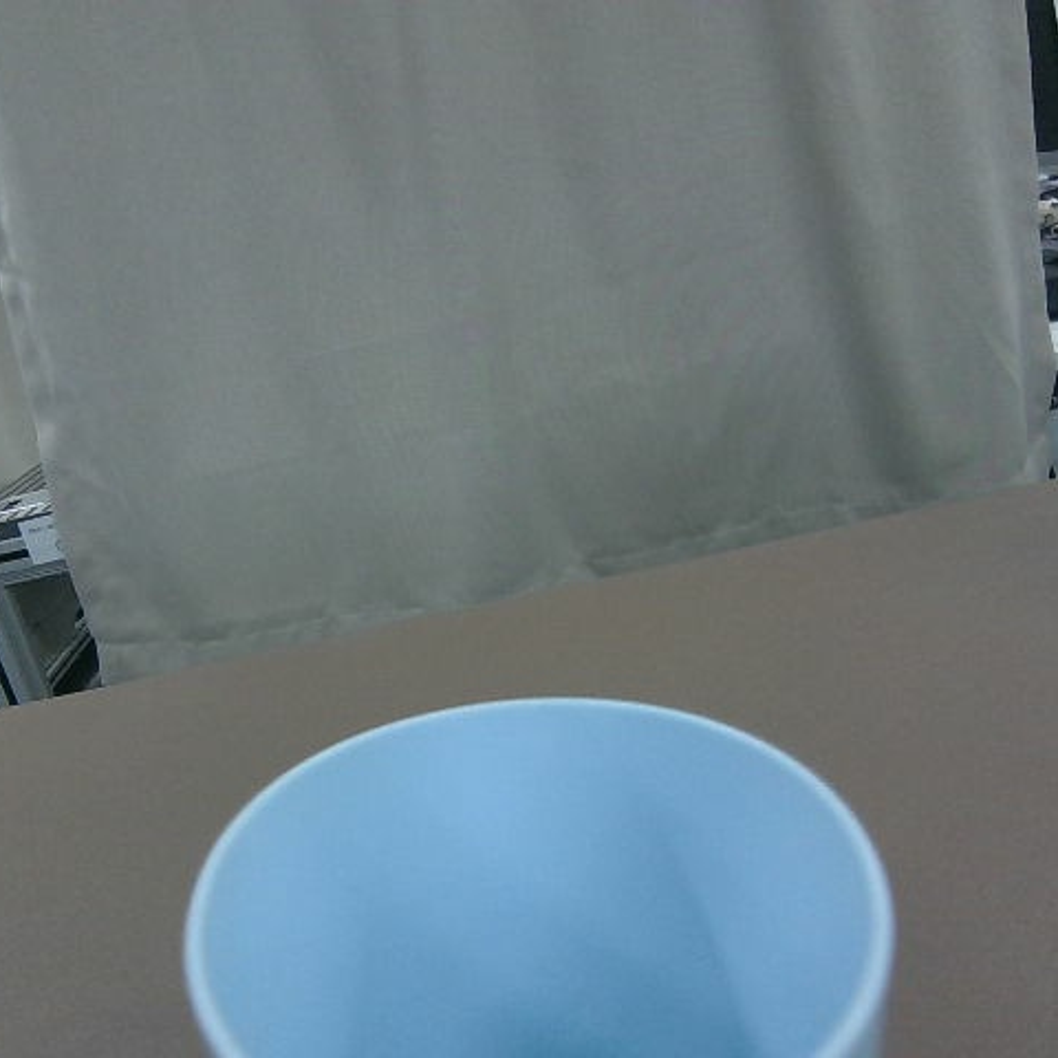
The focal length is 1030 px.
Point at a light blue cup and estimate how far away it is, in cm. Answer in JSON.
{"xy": [724, 920], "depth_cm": 16.3}
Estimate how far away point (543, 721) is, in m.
0.179
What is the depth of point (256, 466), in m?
1.084
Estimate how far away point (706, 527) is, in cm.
113.3
